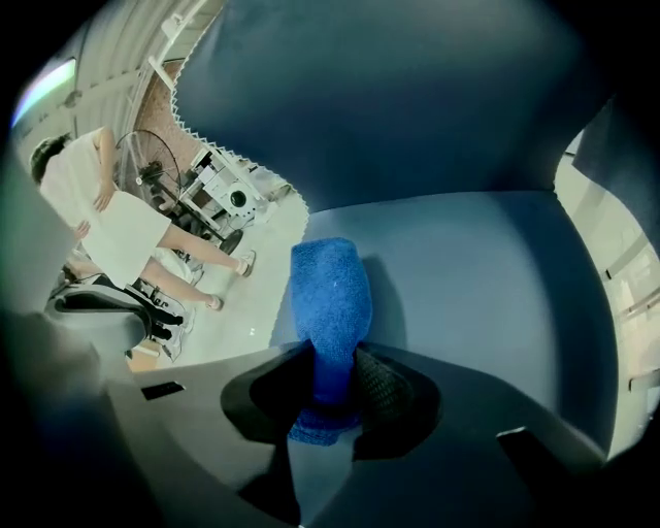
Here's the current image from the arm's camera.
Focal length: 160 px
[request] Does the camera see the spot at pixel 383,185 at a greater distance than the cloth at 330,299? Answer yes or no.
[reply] yes
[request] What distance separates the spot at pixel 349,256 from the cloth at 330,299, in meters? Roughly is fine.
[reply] My estimate is 0.03 m.
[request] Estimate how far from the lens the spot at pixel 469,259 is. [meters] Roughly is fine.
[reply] I'd estimate 0.11 m.
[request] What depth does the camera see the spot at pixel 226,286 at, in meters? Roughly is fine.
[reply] The depth is 1.11 m.
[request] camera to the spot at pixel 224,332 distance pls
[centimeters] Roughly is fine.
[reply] Close to 85 cm.
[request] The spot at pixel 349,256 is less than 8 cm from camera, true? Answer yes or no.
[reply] no
